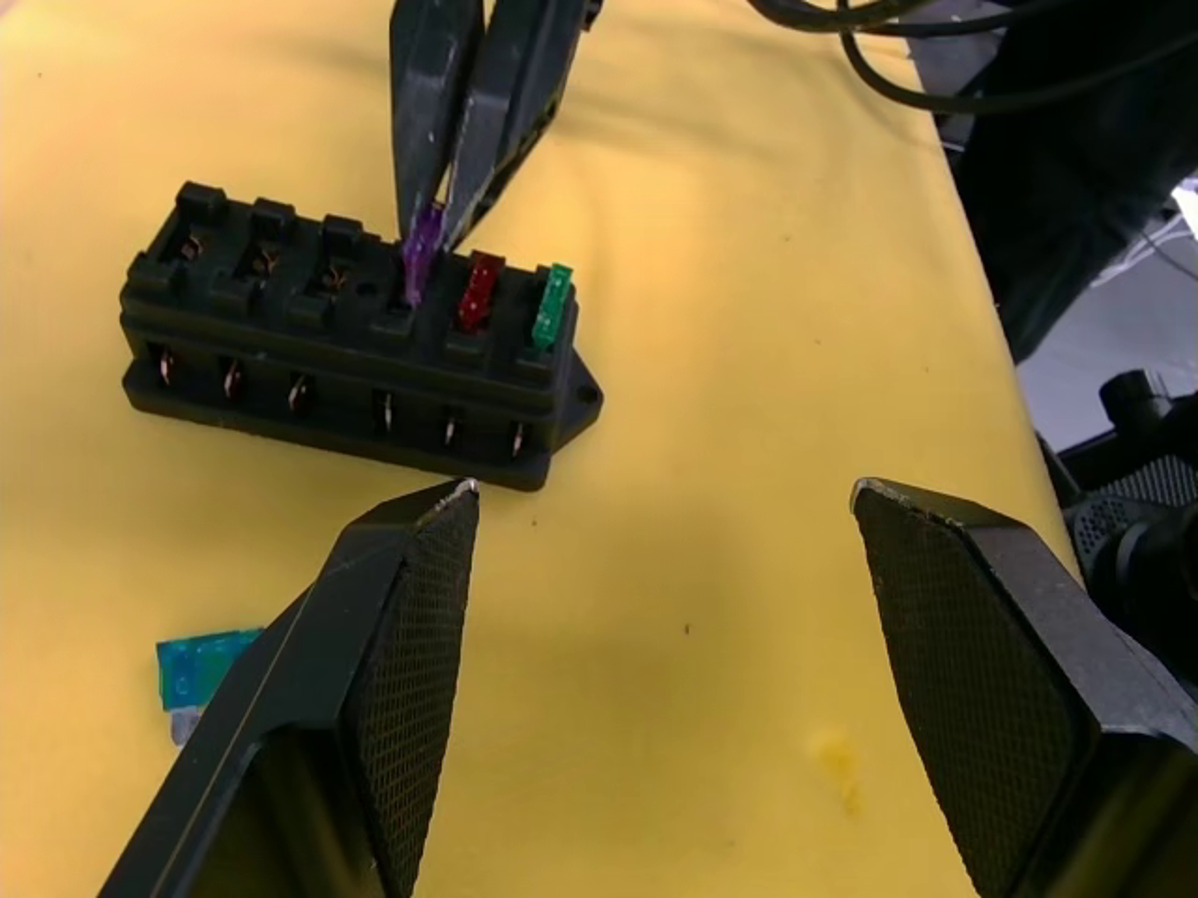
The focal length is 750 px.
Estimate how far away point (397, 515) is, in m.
0.08
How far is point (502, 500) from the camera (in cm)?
18.6
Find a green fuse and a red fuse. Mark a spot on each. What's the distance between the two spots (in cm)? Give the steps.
Green fuse: pixel (553, 305), depth ~ 16.0 cm
Red fuse: pixel (482, 290), depth ~ 15.7 cm
Difference across the image ~ 1.5 cm
Depth difference = 16.0 - 15.7 = 0.3 cm
Total distance = sqrt(difference across the image**2 + depth difference**2) = sqrt(1.5**2 + 0.3**2) = 1.5 cm
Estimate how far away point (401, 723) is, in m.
0.07
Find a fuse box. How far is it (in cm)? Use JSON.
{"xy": [358, 335], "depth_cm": 15.3}
